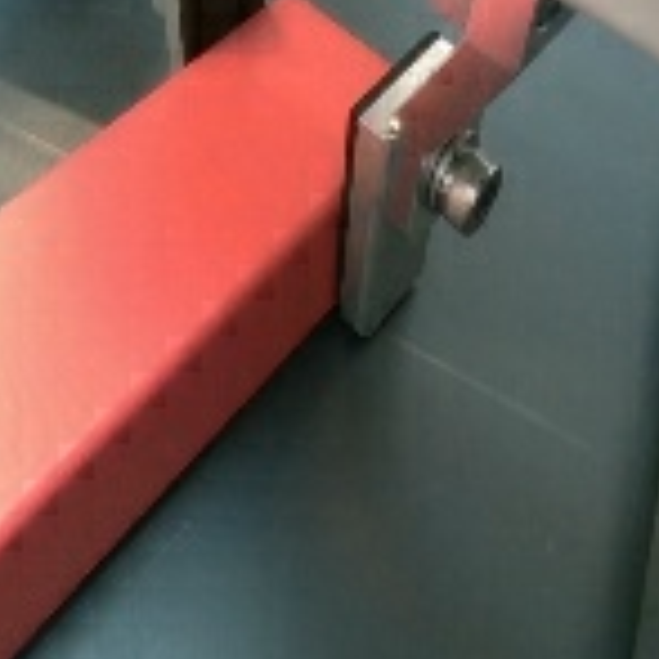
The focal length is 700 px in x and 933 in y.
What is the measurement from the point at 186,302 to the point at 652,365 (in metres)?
0.094

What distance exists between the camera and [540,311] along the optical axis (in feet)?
0.489

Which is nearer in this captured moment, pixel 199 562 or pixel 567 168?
pixel 199 562

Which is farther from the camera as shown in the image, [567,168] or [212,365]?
[567,168]

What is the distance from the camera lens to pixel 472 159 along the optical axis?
12.3 cm

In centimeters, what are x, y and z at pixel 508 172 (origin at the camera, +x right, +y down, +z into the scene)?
(4.1, -2.7, 16.7)

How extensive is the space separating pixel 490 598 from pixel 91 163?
9.2cm

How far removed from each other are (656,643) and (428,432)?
0.044 metres

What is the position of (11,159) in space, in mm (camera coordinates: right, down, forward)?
(-73, -29, 153)

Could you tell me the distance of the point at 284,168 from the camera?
0.133 m

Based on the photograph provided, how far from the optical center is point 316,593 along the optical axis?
117 mm

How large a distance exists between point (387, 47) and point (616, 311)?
76 mm

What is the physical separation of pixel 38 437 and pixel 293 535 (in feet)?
0.146

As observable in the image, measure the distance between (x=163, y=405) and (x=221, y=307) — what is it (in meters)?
0.016

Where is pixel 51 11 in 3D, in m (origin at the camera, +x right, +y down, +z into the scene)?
(-0.073, -0.063, 0.178)

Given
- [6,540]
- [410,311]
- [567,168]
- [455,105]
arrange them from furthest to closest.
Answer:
[567,168]
[410,311]
[455,105]
[6,540]

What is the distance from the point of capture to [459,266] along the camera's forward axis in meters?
0.152

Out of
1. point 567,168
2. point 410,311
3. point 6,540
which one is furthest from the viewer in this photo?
point 567,168

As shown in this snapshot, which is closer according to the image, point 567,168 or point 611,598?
point 611,598

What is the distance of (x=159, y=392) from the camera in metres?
0.112

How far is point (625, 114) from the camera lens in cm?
18.1

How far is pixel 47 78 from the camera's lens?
16.6 centimetres

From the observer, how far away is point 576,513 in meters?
0.129
